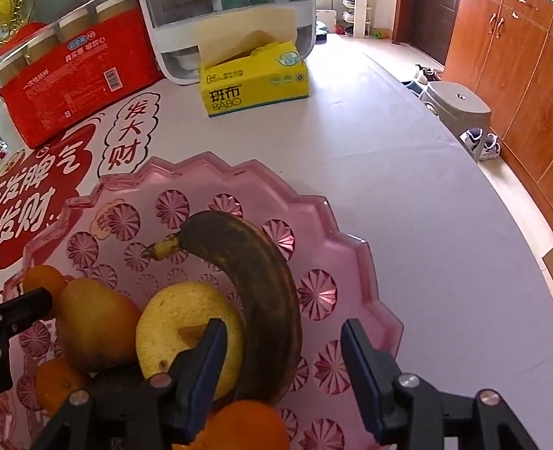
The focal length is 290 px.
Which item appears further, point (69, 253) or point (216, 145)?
point (216, 145)

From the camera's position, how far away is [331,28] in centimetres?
247.0

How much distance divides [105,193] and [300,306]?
0.552ft

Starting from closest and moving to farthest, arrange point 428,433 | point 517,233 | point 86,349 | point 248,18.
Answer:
1. point 428,433
2. point 86,349
3. point 517,233
4. point 248,18

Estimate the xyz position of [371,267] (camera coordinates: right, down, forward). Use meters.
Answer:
(0.048, 0.021, 0.138)

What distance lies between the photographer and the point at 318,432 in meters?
0.117

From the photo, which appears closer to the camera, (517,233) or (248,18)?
(517,233)

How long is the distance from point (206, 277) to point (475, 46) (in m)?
1.970

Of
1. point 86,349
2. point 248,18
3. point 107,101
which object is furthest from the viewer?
point 107,101

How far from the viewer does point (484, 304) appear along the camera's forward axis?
18.4 cm

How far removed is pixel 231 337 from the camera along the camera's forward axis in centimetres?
14.4

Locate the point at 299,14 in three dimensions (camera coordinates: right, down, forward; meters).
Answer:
(0.029, -0.298, 0.324)

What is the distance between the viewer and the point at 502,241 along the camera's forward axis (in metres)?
0.214

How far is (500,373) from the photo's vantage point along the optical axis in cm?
15.0

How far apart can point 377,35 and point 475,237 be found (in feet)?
10.152

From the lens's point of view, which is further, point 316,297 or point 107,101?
point 107,101

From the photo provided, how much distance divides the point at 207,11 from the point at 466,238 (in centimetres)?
42.9

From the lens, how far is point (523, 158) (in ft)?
3.723

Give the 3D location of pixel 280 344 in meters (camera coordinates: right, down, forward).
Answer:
(0.002, 0.061, 0.138)

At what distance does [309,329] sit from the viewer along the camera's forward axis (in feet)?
0.508

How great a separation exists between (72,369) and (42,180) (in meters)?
0.343

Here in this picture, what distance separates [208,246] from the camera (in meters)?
0.171

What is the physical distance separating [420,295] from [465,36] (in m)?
1.954
